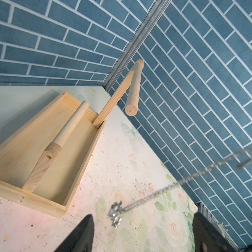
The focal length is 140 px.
Prompt: What is the two-direction offset between the gripper axis and the single round bar at (134, 87)?
1: 17 mm to the left / 47 mm down 2: 17 mm to the left / 47 mm up
Response: 2

Prompt: Is the thinner rod at (71, 124) on the left or right of the gripper as seen in the photo?
1: right 2: left
Response: 2

Prompt: From the wrist camera view, how far is the jewelry display stand at (6, 159) from the fingertips?
1: 657 mm 2: 313 mm 3: 1379 mm 4: 149 mm
Response: 2

Prompt: Approach-axis distance from fingertips to the single round bar at (134, 87), please.
1: 186 mm 2: 111 mm
Response: 1

